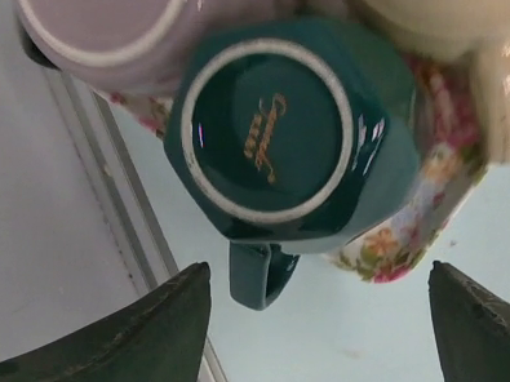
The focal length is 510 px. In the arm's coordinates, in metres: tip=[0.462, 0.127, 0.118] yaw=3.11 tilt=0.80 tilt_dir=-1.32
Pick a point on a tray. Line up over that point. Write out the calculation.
Tray: at (421, 216)
Going straight down, the gripper lands at: (378, 226)
Error right in the picture ≈ 0.020 m
Error up in the picture ≈ 0.006 m
Picture right, in the arm's axes = (cos(yaw), sin(yaw)) = (cos(3.11), sin(3.11)) = (-1.000, 0.032)
Picture up, in the arm's axes = (-sin(yaw), cos(yaw)) = (-0.032, -1.000)
Move = error right × picture right + error up × picture up = 0.020 × (-1.000, 0.032) + 0.006 × (-0.032, -1.000) = (-0.020, -0.005) m
New position = tip + move = (0.462, 0.127) + (-0.020, -0.005) = (0.442, 0.122) m
Distance to move = √((-0.020)² + (-0.005)²) = 0.021 m
Lined up before the move (within 0.02 m)? 0.021 ≥ 0.02, so no
